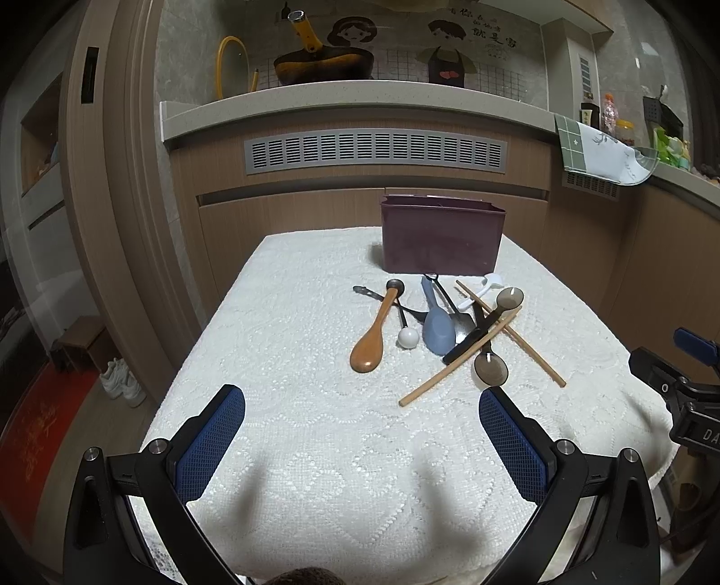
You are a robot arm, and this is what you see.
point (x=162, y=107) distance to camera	385 millimetres
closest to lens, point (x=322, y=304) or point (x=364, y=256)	point (x=322, y=304)
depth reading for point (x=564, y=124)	431 millimetres
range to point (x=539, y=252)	650 millimetres
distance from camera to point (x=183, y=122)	418 millimetres
